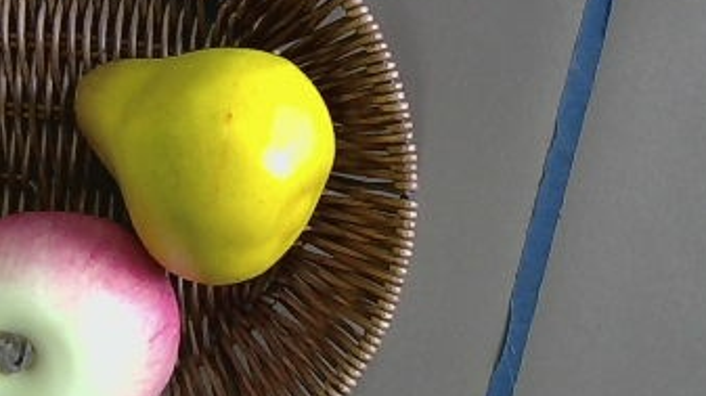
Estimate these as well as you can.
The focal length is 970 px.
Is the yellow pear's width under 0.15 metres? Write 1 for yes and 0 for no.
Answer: 1
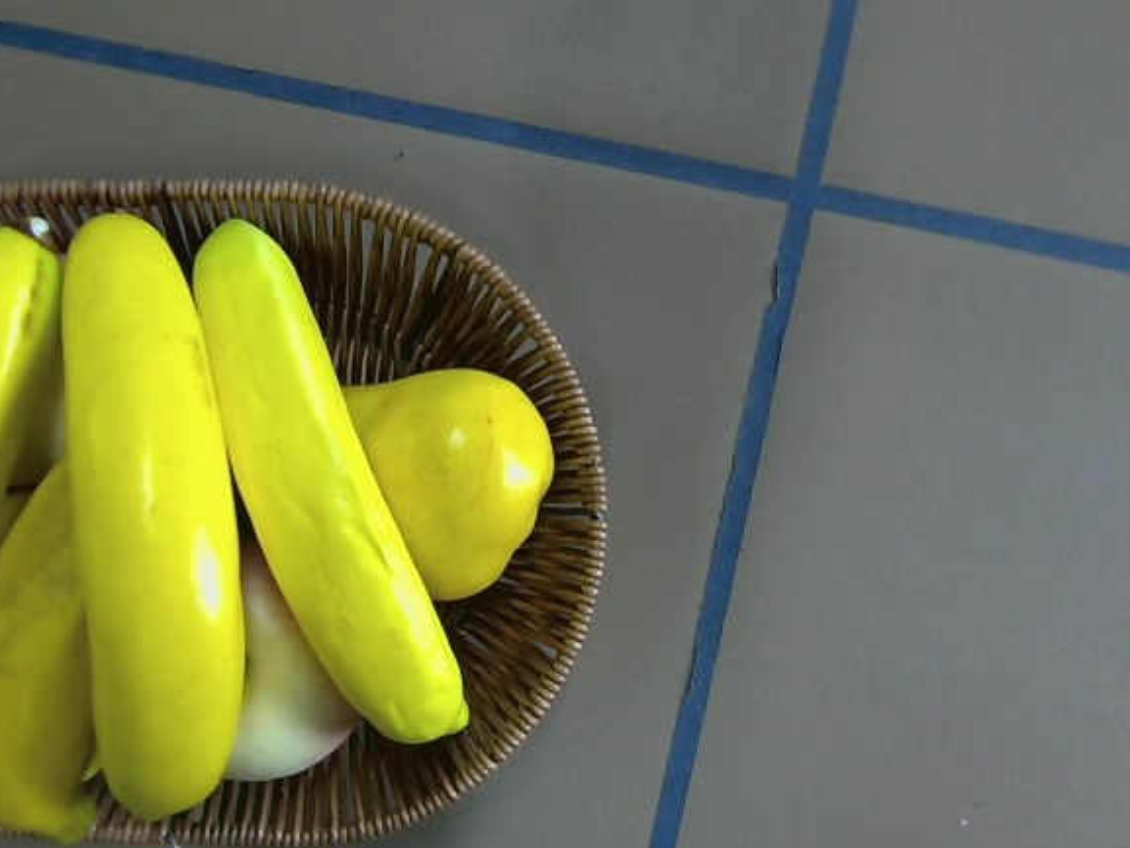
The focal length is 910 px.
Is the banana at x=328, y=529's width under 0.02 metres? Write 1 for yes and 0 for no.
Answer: 0
